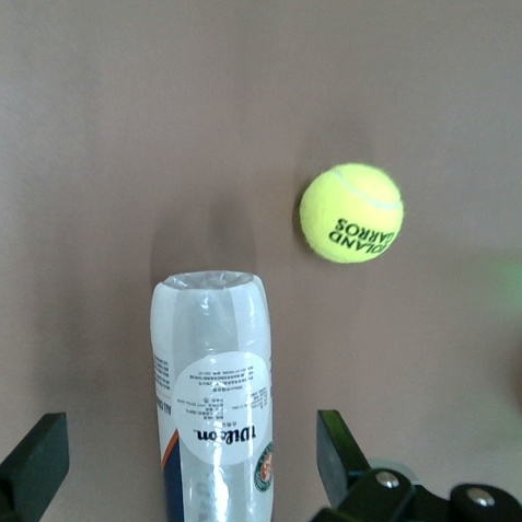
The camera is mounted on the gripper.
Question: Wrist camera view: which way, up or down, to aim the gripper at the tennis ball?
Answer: up

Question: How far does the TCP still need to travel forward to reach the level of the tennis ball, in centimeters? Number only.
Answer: 11.1

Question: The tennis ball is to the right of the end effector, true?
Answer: Yes

